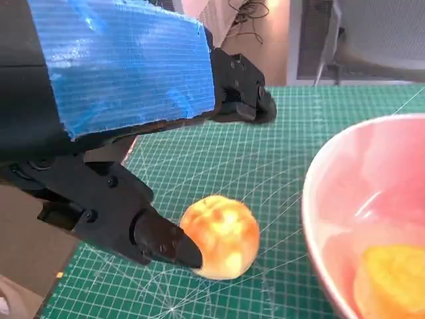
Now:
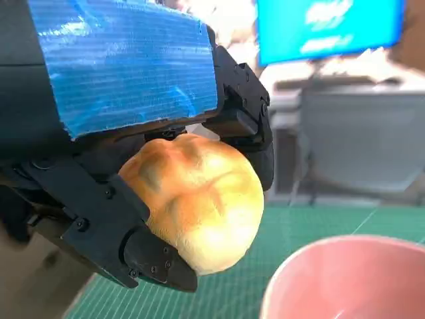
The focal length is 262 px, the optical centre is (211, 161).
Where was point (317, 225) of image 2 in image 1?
[354, 106]
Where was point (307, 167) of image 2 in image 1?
[339, 44]
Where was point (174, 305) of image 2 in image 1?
[205, 185]
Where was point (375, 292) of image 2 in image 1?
[419, 171]
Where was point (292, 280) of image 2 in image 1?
[334, 160]
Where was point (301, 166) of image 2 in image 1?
[331, 44]
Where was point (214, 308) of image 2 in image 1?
[245, 187]
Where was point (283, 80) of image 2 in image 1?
out of view
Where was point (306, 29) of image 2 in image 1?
out of view
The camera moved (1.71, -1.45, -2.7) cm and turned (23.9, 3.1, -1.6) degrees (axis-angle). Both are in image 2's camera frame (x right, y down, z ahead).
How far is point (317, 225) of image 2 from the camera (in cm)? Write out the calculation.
Same point in image 1: (354, 106)
Lens distortion: small
With the camera's turn undone = (354, 106) rotated by (-23.9, -3.1, 1.6) degrees = (336, 221)
Shift in x = 336 - 317 = 19 px
Pixels from centre = 336 - 211 = 125 px
Depth = (focal length * move right - pixels from centre * move ahead) / shift = (262 * 1.71 - 125 * (-2.7)) / 19 = (448.02 - (-337.5)) / 19 = 785.52 / 19 = 41.3 cm
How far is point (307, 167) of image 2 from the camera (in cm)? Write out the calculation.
Same point in image 1: (339, 44)
Lens distortion: small
With the camera's turn undone = (339, 44) rotated by (-23.9, -3.1, 1.6) degrees = (313, 164)
Shift in x = 313 - 307 = 6 px, too small to triangulate
Depth by eye ~ 108.3 cm
